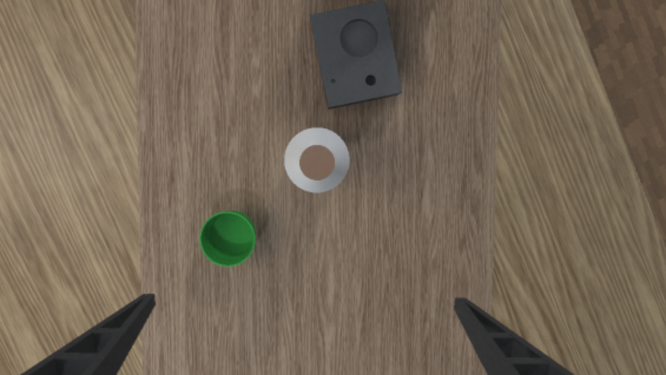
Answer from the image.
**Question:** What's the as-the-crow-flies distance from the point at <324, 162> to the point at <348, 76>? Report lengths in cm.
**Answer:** 16.0 centimetres.

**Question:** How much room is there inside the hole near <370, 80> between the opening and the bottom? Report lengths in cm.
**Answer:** 1.3 centimetres.

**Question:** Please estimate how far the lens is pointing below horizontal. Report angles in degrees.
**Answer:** 83°.

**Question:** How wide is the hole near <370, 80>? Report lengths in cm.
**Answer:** 1.2 centimetres.

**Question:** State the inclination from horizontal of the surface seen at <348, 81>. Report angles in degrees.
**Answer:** 0°.

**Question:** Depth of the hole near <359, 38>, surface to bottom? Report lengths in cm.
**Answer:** 0.8 centimetres.

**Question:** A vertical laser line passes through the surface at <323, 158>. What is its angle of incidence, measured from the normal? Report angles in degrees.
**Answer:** 0°.

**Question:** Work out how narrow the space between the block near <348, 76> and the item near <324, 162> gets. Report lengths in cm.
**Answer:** 2.7 centimetres.

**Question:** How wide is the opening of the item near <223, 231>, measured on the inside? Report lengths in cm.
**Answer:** 6.1 centimetres.

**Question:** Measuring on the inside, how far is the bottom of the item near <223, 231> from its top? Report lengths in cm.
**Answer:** 3.2 centimetres.

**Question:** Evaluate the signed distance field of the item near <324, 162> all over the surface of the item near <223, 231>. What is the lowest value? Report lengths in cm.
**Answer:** 7.6 centimetres.

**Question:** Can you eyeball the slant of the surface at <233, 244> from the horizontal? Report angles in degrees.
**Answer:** 0°.

